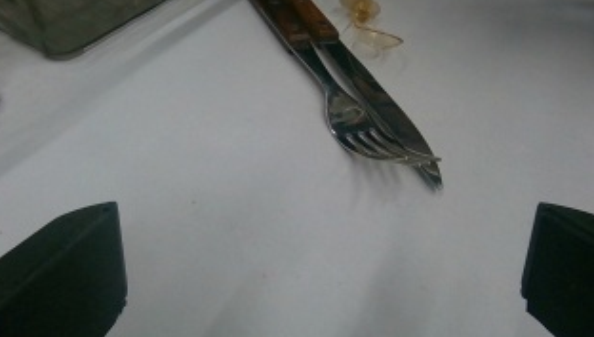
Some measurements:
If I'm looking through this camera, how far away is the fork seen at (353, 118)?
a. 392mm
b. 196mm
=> b
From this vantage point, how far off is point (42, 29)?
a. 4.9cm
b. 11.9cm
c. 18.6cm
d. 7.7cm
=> c
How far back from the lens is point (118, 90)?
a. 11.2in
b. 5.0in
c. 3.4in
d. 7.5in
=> d
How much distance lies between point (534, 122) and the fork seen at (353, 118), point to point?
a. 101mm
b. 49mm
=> a
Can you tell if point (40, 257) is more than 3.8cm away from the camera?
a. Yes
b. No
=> a
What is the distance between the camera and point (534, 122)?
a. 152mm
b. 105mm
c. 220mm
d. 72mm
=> c
